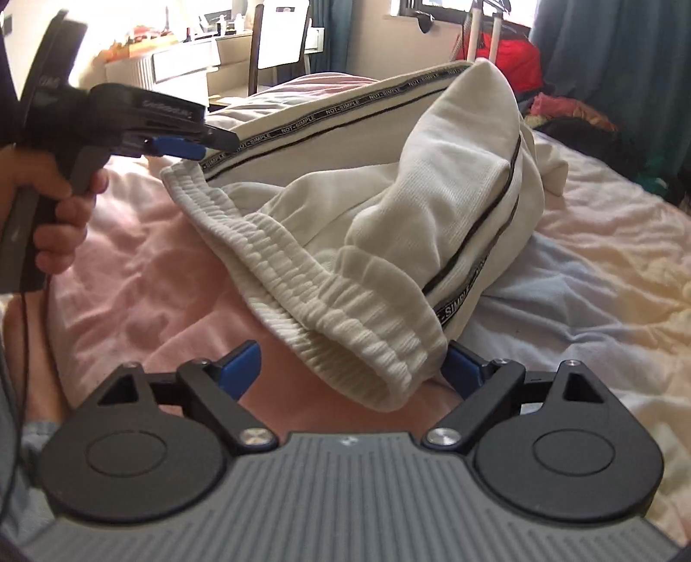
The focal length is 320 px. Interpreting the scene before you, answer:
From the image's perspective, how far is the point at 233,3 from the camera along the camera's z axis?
49.74 inches

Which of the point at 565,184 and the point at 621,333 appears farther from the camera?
the point at 565,184

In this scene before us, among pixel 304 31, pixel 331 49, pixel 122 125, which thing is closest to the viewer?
pixel 122 125

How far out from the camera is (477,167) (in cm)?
20.5

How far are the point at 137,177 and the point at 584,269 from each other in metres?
0.53

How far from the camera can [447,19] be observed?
1.30 metres

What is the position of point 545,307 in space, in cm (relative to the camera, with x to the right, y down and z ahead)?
(16.6, 3.4, 24.0)

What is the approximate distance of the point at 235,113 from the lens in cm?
49.8

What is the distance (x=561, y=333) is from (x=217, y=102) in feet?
5.60

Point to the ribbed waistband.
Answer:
[346, 320]

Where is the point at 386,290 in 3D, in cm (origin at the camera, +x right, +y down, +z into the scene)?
(1.5, 1.0, 14.0)

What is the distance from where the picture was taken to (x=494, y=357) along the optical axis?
216mm

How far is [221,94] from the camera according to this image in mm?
1522

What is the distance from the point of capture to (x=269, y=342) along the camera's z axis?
209 millimetres

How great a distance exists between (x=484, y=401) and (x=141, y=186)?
397 millimetres

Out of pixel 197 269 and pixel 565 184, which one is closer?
pixel 197 269

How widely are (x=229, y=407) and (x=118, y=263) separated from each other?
0.26 m

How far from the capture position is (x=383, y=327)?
0.14 meters
